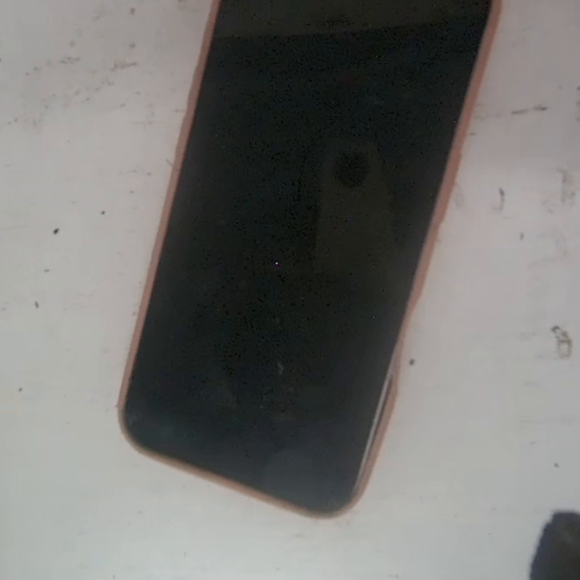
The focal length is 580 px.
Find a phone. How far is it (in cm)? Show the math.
Pixel: (355, 13)
Edge pixels: (172, 177), (431, 241)
Size in the image = sqrt((431 - 172)^2 + (241 - 177)^2) = 267 px
Physical size: about 7.3 cm
Depth = focal length * physical size / size in the image = 580 * 7.3 / 267 = 15.9 cm
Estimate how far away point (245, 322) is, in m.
0.17
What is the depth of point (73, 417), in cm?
18.4
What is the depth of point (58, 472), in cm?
18.6
